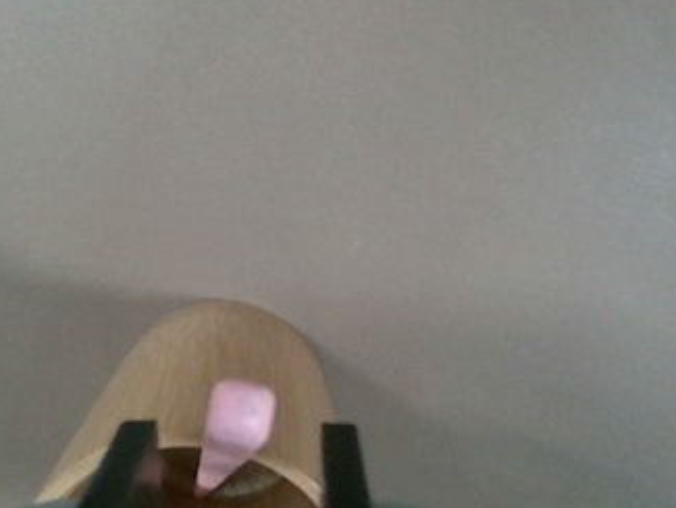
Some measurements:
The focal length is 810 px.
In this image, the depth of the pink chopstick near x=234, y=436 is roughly 18.1 cm.
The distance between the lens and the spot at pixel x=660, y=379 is 32.4 cm.
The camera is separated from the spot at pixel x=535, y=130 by 30.2 cm.
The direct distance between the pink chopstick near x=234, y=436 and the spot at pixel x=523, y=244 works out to 16.4 cm.
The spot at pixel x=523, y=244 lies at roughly 30.9 cm from the camera.
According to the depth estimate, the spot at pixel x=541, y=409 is 32.2 cm from the camera.
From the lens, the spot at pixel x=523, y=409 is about 32.1 cm away.
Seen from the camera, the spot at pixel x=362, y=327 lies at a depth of 31.0 cm.
